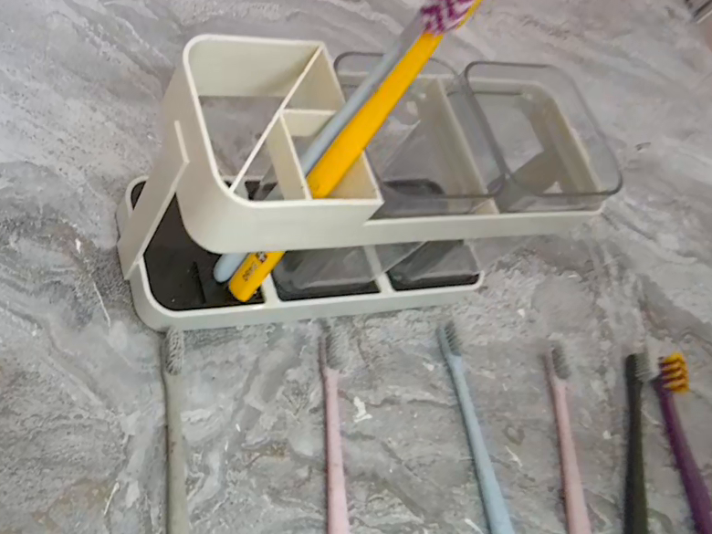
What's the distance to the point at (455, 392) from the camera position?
40.0 cm.
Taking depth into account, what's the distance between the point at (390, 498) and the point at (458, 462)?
5.4 cm.
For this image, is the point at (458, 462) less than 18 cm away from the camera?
No.
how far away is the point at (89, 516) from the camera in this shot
24.9 cm.
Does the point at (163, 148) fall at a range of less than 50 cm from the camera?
Yes.
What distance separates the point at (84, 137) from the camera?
33.3 cm.
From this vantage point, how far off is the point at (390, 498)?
34.3 cm.
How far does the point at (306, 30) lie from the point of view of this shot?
47.9 cm.
